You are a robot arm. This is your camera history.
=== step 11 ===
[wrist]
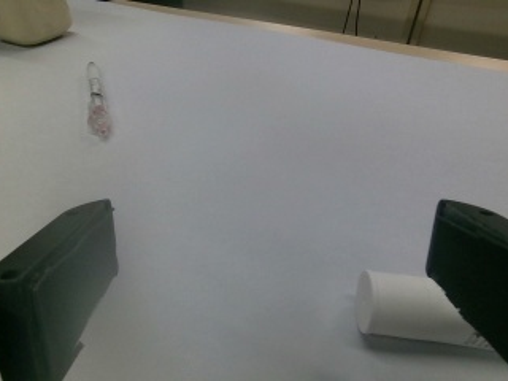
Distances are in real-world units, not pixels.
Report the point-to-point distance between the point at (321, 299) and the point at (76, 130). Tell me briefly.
Estimated: 21.9 centimetres.
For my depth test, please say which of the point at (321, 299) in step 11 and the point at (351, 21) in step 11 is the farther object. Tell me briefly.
The point at (351, 21) in step 11, I'd say.
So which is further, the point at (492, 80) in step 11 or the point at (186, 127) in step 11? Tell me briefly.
I'd go with the point at (492, 80) in step 11.
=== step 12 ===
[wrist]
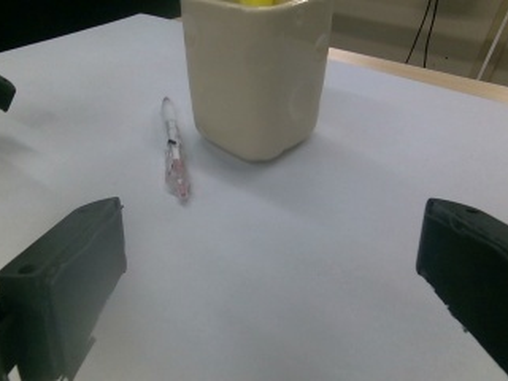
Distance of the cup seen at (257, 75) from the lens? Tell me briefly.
The depth is 20.7 centimetres.
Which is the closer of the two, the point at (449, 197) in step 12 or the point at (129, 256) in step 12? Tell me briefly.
The point at (129, 256) in step 12 sits closer.
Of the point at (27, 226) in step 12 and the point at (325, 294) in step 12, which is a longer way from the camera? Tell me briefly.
The point at (27, 226) in step 12, it's more distant.
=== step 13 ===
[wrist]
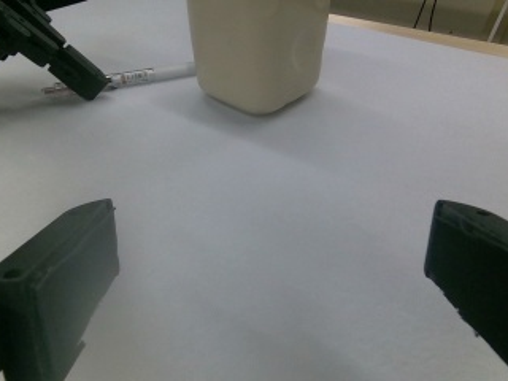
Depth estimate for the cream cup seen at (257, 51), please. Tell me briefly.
Somewhere near 22.0 centimetres.
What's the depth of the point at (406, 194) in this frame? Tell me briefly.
Roughly 19.7 centimetres from the viewpoint.
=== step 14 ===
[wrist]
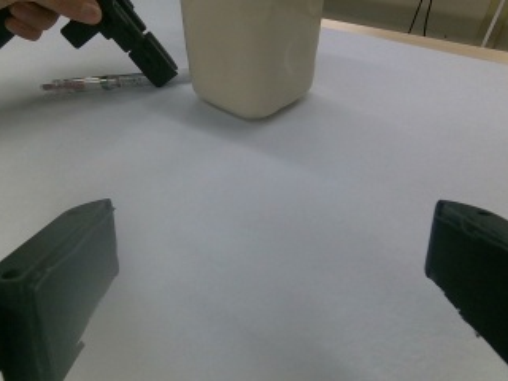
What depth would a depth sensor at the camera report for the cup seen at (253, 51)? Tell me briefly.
That's 21.9 centimetres.
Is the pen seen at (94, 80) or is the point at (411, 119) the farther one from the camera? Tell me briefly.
Farther: the pen seen at (94, 80)
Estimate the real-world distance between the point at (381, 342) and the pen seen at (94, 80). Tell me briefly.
Estimated: 30.1 centimetres.
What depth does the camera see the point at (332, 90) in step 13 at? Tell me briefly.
Roughly 28.7 centimetres from the viewpoint.
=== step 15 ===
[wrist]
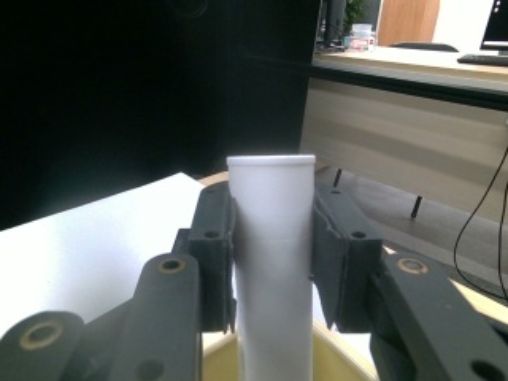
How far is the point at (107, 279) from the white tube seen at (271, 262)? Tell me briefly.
29.6 centimetres or so.
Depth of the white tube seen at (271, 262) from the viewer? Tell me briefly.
Approximately 9.2 centimetres.
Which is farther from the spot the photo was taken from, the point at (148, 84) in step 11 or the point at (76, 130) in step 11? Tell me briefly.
The point at (148, 84) in step 11 is further away.
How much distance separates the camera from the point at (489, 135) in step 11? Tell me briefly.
That's 26.0 centimetres.
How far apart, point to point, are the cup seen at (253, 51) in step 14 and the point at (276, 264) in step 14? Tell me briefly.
They're about 13.5 centimetres apart.
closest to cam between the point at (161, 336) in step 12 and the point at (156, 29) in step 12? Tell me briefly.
The point at (161, 336) in step 12, it seems.
